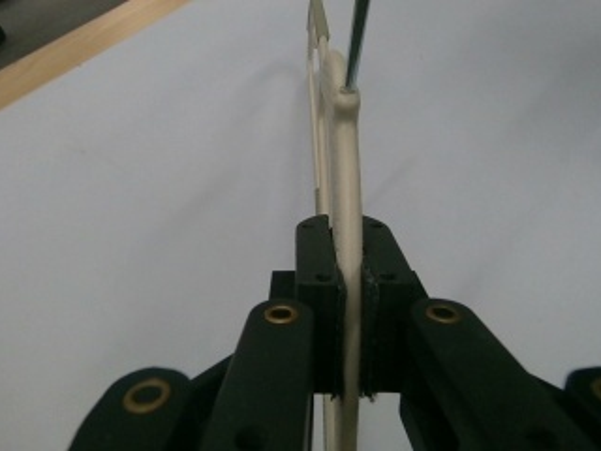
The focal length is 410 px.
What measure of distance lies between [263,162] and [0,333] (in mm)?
180

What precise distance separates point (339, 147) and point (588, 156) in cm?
23.6

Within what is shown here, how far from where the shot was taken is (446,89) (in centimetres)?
29.4

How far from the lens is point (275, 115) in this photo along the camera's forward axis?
0.967 ft

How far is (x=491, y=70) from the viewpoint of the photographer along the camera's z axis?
0.301 metres

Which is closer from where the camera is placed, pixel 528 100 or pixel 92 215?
pixel 92 215

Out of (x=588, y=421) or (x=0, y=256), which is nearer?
(x=588, y=421)

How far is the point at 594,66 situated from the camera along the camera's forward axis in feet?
0.964

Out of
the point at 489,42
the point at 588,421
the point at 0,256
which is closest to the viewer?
the point at 588,421

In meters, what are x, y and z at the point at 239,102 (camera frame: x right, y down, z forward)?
(-0.046, -0.092, 0.305)

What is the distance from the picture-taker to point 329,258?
0.291 feet

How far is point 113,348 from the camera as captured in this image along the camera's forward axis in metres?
0.211

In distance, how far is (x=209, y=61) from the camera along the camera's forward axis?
0.336 metres

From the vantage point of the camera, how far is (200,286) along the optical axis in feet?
0.743

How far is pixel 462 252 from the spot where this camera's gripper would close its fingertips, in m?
0.137

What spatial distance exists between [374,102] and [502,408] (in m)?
0.267

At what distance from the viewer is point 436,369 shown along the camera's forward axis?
0.204 ft

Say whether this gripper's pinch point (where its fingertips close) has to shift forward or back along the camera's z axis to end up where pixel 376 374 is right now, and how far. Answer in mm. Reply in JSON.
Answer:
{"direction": "back", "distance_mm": 31}

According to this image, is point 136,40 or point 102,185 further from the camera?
point 136,40

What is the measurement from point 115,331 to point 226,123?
0.521 feet

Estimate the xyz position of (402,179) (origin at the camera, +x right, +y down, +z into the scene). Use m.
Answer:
(0.064, -0.029, 0.254)

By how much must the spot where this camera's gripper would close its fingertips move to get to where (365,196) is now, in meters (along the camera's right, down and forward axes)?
(0.031, -0.025, 0.136)

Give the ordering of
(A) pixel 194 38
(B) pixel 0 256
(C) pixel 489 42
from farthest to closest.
(A) pixel 194 38, (C) pixel 489 42, (B) pixel 0 256

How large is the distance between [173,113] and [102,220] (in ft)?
0.325

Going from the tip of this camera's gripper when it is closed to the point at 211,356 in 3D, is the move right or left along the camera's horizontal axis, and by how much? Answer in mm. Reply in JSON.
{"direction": "left", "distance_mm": 54}

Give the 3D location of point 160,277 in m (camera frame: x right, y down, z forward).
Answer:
(-0.080, 0.029, 0.231)

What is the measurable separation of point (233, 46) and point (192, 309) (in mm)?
233
